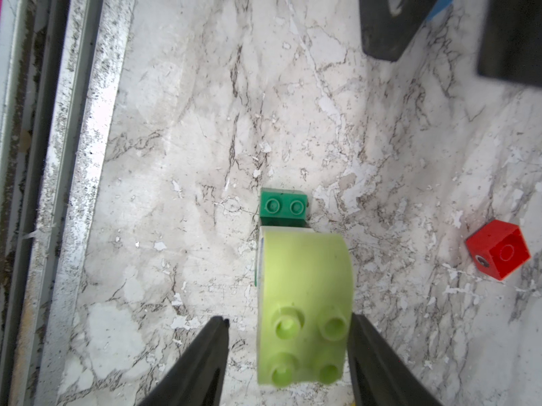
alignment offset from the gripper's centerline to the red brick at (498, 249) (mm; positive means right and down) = 172, 25
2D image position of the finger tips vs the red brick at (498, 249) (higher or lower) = lower
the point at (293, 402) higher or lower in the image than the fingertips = lower
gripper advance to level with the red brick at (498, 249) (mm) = 85
